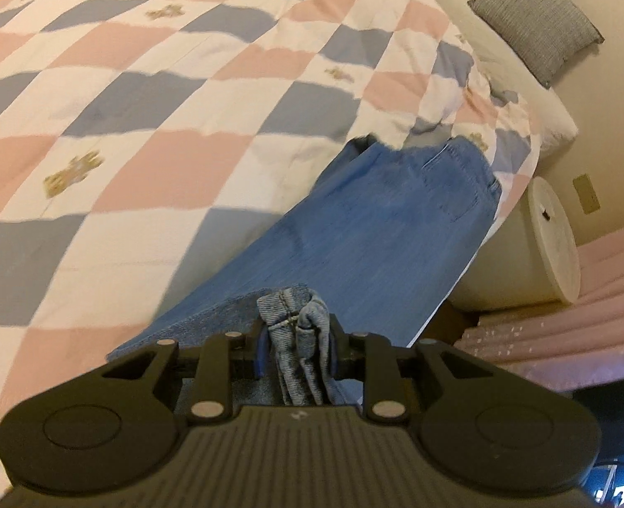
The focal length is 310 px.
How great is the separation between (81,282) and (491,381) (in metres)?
0.334

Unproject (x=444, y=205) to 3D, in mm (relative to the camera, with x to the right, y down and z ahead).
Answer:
(226, -81, 492)

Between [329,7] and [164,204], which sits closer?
[164,204]

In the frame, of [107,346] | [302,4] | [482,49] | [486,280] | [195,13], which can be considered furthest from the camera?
[486,280]

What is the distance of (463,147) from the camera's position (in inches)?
21.26

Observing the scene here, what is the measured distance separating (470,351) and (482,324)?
8.54 inches

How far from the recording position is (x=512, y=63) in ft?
2.532

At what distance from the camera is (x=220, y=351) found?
0.091 meters

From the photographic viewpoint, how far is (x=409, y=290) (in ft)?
1.370

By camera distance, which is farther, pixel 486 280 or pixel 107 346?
pixel 486 280

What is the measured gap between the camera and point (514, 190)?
67.5cm

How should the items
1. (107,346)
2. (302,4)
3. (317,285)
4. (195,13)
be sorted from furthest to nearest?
(302,4) > (195,13) > (317,285) > (107,346)

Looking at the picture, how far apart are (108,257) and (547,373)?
3.464 ft

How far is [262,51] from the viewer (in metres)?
0.466

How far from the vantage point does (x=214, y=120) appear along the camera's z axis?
0.379 meters

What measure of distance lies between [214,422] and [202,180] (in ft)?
1.073

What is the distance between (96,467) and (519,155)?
2.902ft

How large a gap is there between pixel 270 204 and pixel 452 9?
1087mm

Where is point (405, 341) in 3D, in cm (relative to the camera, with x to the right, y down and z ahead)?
(12.6, 11.6, 39.0)

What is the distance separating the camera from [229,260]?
1.067 feet

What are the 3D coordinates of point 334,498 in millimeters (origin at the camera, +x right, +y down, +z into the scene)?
(4, 40, 39)

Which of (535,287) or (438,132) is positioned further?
(535,287)

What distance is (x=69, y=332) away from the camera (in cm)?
23.0
